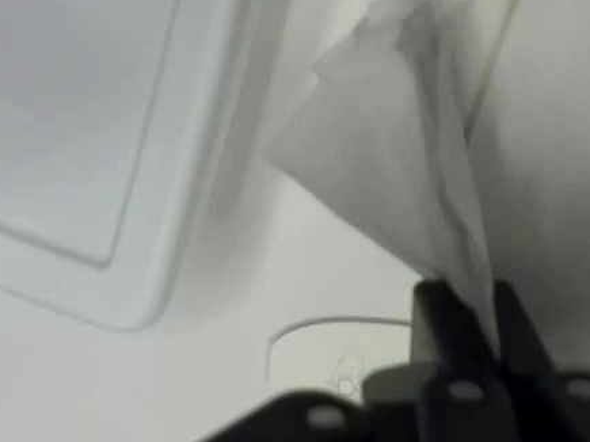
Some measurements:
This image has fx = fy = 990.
**Question:** What is the distance between the camera and pixel (556, 94)?
**Answer:** Approximately 0.163 meters.

**Question:** Guess how far pixel (64, 61) is from the lens.
**Answer:** Approximately 0.382 meters.

**Question:** Find the distance between pixel (499, 275) and the camera.
**Answer:** Approximately 0.163 meters.

**Question:** Is pixel (539, 369) located more distant from the camera compared to pixel (361, 2)? Return a boolean.
**Answer:** False

